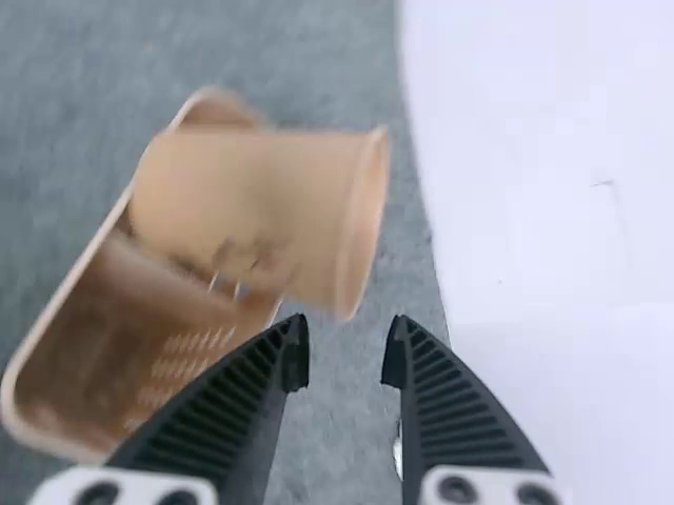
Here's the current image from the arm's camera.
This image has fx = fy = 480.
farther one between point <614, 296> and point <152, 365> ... Point <614, 296>.
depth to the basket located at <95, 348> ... 29.6 centimetres.
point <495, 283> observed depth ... 49.3 centimetres.
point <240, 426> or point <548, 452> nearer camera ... Point <240, 426>.
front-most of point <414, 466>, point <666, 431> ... Point <414, 466>.
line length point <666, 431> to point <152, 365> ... 39.1 centimetres.
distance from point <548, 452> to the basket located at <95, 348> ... 40.1 centimetres.
